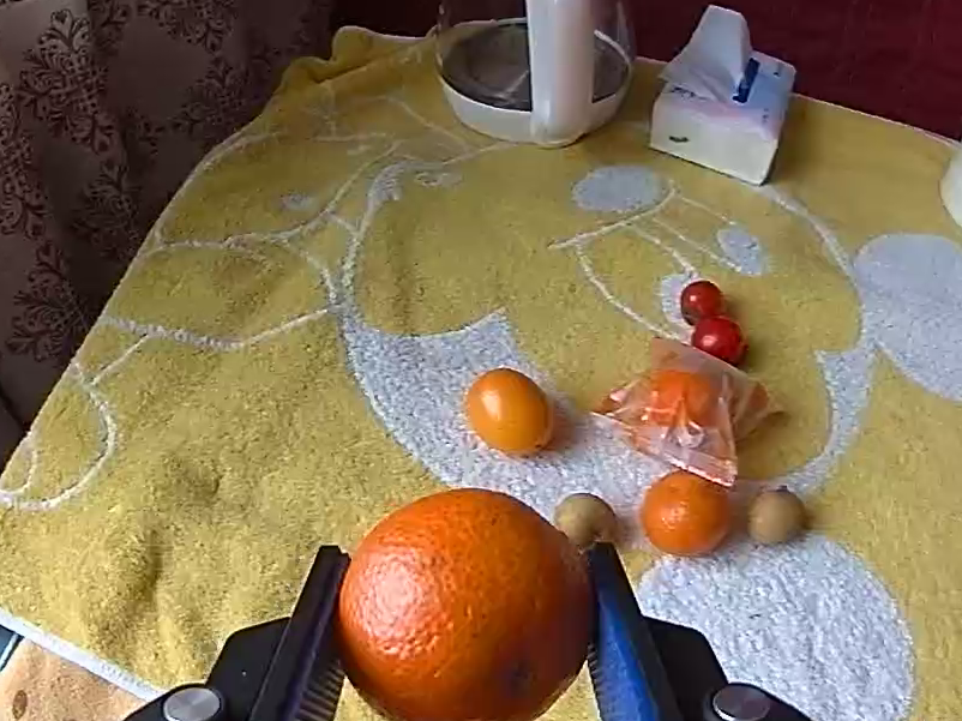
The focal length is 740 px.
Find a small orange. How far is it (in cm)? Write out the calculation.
Pixel: (683, 514)
Opposite edges: (667, 552), (704, 478)
Size in the image = √((704 - 667)² + (552 - 478)²) = 83 px
Real size ≈ 3.6 cm
Depth = focal length × real size / size in the image = 740 × 3.6 / 83 = 32.1 cm
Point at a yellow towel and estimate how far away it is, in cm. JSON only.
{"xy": [276, 367], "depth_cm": 39.2}
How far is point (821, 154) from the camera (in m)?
0.53
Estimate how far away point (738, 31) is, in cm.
50.8
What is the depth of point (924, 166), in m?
0.52
